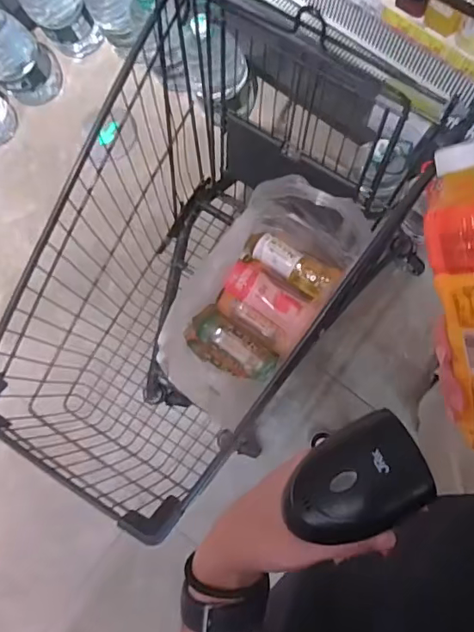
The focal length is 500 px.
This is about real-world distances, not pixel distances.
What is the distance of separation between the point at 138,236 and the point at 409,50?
2.493 ft

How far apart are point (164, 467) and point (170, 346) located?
0.773 feet

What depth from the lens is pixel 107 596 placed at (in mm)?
1423

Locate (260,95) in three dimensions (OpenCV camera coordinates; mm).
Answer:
(64, -564, 1252)

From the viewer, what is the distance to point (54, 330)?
0.879 m

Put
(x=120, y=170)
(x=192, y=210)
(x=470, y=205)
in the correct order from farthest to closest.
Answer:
1. (x=192, y=210)
2. (x=120, y=170)
3. (x=470, y=205)

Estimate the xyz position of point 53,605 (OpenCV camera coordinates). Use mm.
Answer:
(-478, 776, 1452)

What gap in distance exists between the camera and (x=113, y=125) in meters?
0.748

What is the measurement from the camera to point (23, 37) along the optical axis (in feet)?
4.771

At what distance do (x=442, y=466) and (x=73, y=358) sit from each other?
68.0 cm

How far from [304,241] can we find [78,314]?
42.6 centimetres

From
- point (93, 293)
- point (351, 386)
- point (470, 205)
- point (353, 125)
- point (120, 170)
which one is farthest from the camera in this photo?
point (351, 386)

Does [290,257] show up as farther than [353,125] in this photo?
No

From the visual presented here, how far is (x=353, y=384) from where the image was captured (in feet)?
4.636

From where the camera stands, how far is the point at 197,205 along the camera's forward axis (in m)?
1.094

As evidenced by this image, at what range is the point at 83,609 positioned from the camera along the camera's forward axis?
1.433 metres

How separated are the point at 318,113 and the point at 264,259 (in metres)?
0.507

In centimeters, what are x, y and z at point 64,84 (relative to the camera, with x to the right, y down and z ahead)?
(-51.0, -70.2, 156.9)

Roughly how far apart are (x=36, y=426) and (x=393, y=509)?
710 millimetres

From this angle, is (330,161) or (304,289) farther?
(330,161)

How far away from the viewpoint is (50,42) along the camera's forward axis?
1.535 m

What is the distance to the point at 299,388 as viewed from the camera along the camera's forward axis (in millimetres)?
1410

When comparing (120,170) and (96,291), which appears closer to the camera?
(120,170)
